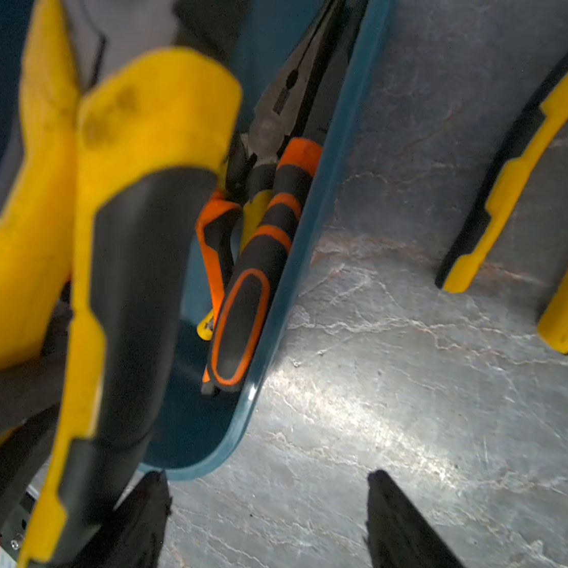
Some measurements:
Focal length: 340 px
the dark teal storage box at x=199, y=456 forward separation from the gripper tips along the approach axis = 4 centimetres
side offset from the jaws to the dark teal storage box at x=199, y=456 = left: 3 centimetres
